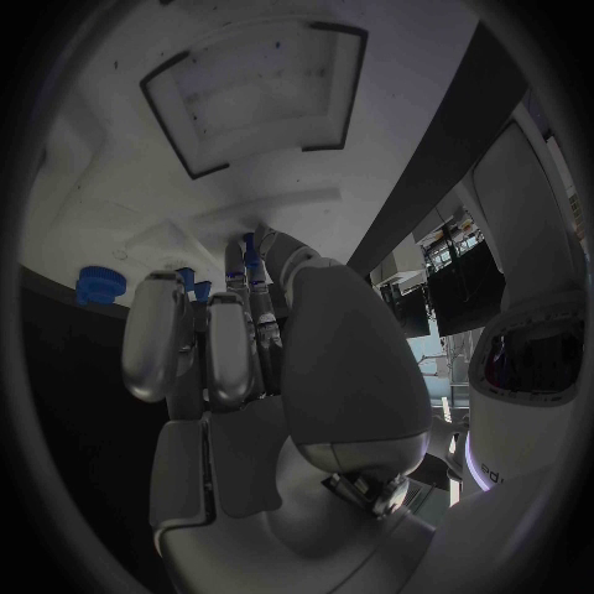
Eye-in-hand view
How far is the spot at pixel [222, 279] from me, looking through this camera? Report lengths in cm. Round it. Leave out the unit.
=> 20
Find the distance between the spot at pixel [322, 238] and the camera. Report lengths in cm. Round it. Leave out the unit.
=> 16
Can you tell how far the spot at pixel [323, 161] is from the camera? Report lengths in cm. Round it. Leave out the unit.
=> 9
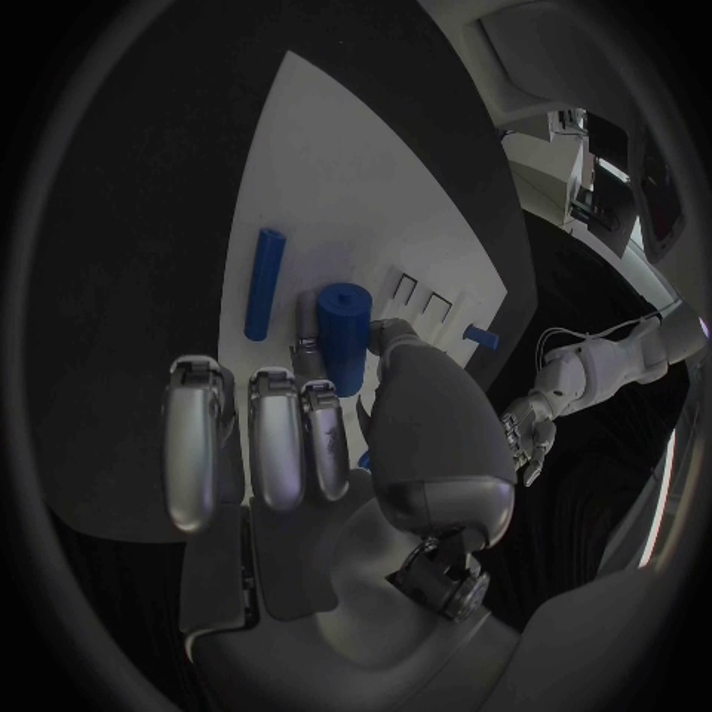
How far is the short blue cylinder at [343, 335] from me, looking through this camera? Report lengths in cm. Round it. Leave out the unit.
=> 11
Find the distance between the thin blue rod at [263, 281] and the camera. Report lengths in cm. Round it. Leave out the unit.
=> 10
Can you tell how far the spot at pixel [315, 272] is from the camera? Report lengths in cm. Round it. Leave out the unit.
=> 12
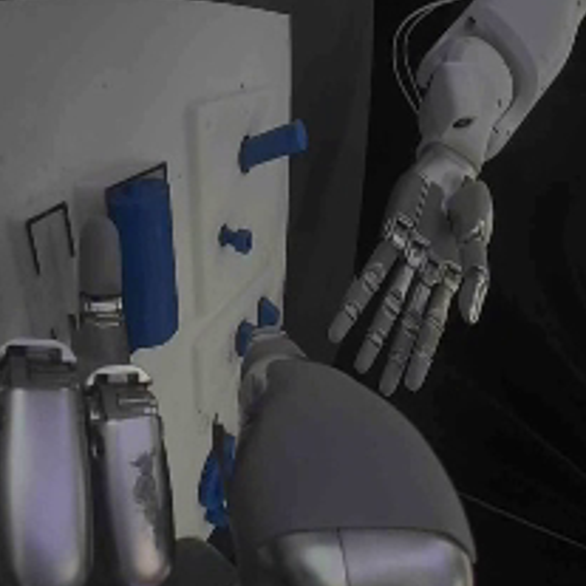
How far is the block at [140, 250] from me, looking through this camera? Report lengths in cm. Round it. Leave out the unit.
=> 16
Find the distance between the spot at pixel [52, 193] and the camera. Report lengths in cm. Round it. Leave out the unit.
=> 14
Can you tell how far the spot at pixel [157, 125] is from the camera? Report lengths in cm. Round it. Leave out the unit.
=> 19
